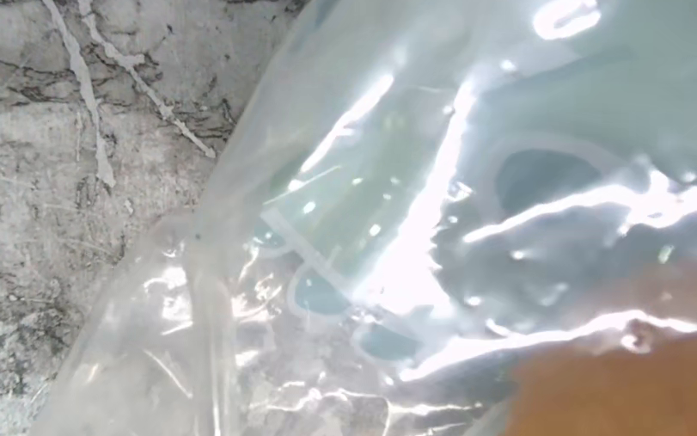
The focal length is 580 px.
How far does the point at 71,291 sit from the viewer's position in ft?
0.632

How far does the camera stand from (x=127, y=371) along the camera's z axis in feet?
0.675

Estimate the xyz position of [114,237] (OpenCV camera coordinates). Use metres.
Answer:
(-0.085, 0.007, 0.197)

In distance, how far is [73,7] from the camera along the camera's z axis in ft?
0.597

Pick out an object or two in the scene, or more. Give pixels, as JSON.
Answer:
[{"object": "zip-top bag", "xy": [570, 72]}]

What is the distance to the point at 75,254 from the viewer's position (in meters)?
0.192

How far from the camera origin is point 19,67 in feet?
0.579

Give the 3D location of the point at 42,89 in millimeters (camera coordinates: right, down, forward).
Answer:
(-106, -42, 181)

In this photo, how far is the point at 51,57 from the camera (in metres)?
0.181

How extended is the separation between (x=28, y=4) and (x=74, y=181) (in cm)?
6.0

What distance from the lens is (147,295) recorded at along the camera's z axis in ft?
0.673

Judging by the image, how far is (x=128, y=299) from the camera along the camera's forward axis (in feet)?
0.664
